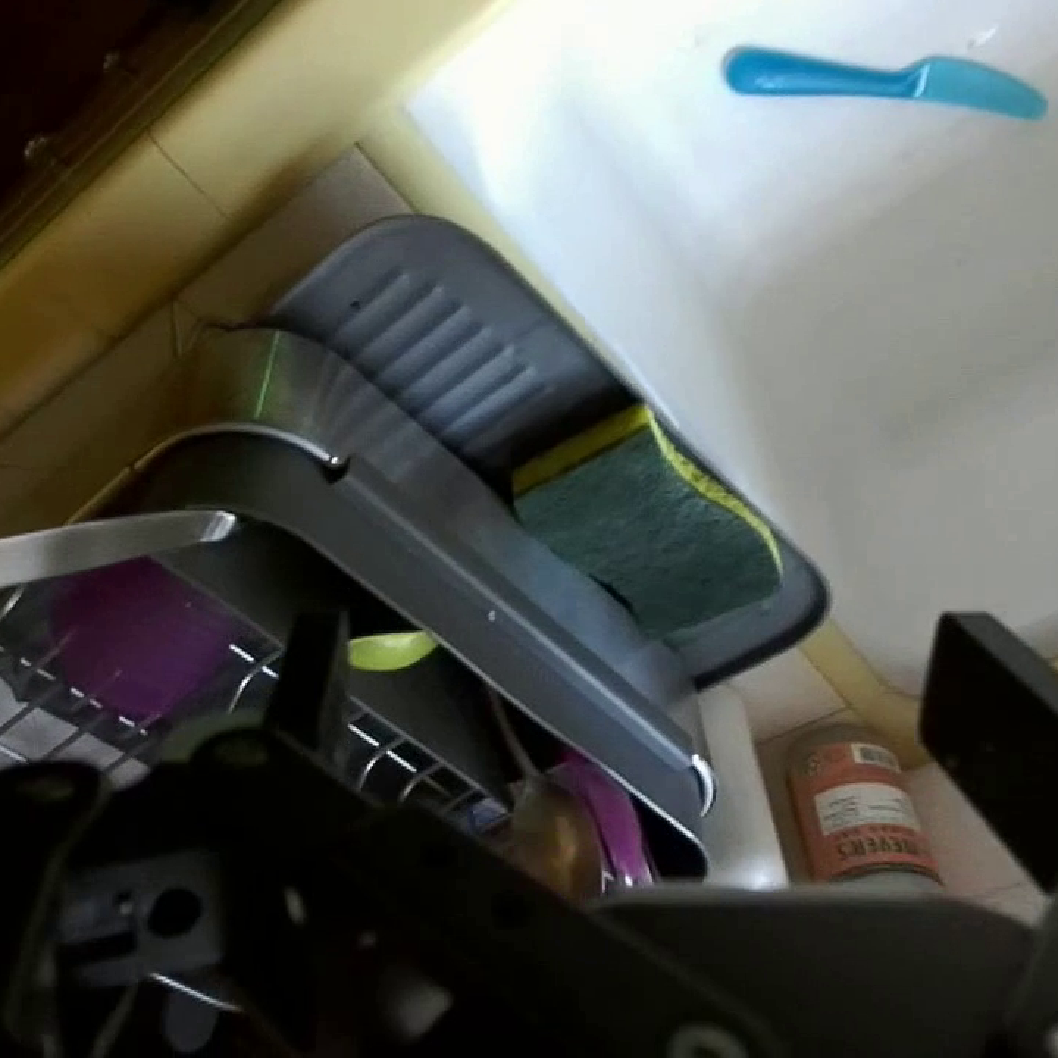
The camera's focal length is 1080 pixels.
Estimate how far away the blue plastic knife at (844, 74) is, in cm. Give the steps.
Actual size ≈ 16.9 cm
Endpoints: (727, 64), (1040, 93)
Size in the image = √((1040 − 727)² + (93 − 64)²) = 314 px
Distance from the camera = focal length × actual size / size in the image = 1080 × 16.9 / 314 = 58.1 cm
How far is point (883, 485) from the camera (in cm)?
71.6
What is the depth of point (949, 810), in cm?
63.6
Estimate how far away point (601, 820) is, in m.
0.437
